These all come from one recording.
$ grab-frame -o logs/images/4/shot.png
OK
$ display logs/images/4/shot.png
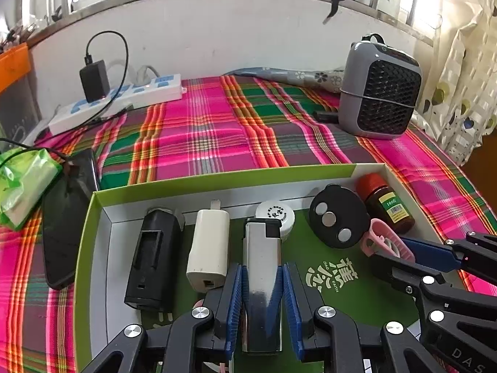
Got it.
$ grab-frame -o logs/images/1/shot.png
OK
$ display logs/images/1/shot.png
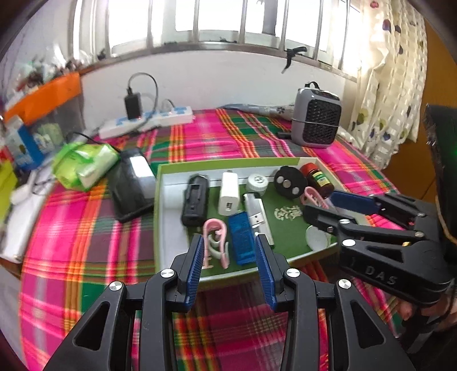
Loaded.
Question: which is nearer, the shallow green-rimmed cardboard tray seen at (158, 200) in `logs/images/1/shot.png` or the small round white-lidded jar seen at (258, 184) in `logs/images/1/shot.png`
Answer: the shallow green-rimmed cardboard tray

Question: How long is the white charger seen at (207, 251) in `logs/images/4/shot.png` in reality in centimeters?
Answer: 4.7 centimeters

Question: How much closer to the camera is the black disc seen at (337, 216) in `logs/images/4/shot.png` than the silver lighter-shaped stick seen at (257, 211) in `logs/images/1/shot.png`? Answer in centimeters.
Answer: 4.8 centimeters

